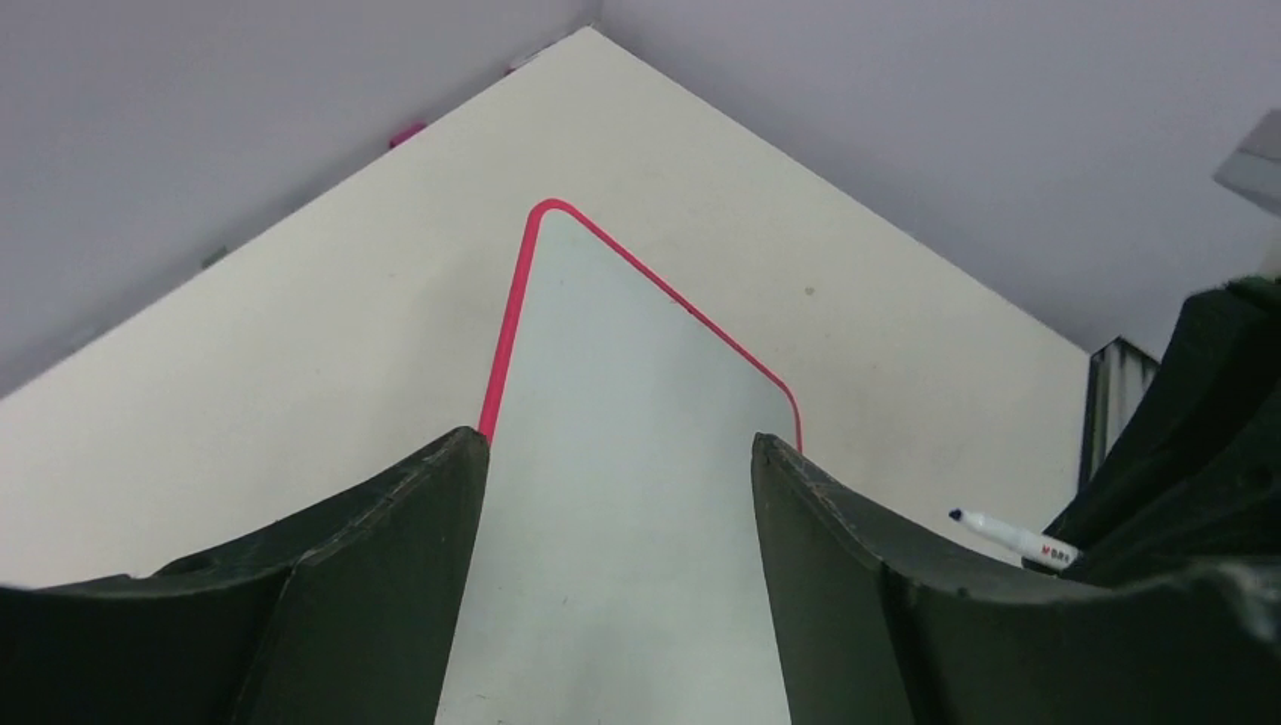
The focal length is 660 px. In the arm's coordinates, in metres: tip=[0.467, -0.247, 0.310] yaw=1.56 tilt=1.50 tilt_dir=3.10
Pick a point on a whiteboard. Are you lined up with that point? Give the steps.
Whiteboard: at (615, 633)
Spot straight below the gripper: (505, 605)
Gap right in the picture ≈ 0.056 m
Gap up in the picture ≈ 0.001 m
Picture right, in the arm's axes = (cos(yaw), sin(yaw)) = (cos(1.56), sin(1.56)) = (0.011, 1.000)
Picture up, in the arm's axes = (-sin(yaw), cos(yaw)) = (-1.000, 0.011)
Move = gap right × picture right + gap up × picture up = 0.056 × (0.011, 1.000) + 0.001 × (-1.000, 0.011) = (0.000, 0.056) m
New position = tip + move = (0.467, -0.247) + (0.000, 0.056) = (0.467, -0.191) m
Length of the move = √(0.000² + 0.056²) = 0.056 m
Lined up (within 0.02 m)? 0.056 ≥ 0.02, so no
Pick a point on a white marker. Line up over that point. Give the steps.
White marker: at (1029, 544)
Spot straight below the gripper: (505, 605)
Gap right in the picture ≈ 0.178 m
Gap up in the picture ≈ 0.015 m
Picture right, in the arm's axes = (cos(yaw), sin(yaw)) = (cos(1.56), sin(1.56)) = (0.011, 1.000)
Picture up, in the arm's axes = (-sin(yaw), cos(yaw)) = (-1.000, 0.011)
Move = gap right × picture right + gap up × picture up = 0.178 × (0.011, 1.000) + 0.015 × (-1.000, 0.011) = (-0.013, 0.178) m
New position = tip + move = (0.467, -0.247) + (-0.013, 0.178) = (0.454, -0.069) m
Length of the move = √((-0.013)² + 0.178²) = 0.178 m
Lined up before the move (within 0.02 m)? 0.178 ≥ 0.02, so no
